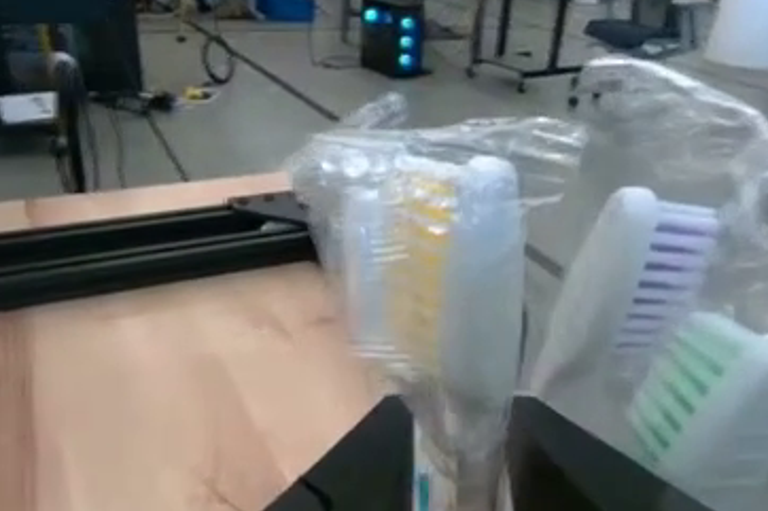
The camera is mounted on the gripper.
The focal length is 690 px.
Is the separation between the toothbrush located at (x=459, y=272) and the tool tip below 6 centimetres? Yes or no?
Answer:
Yes
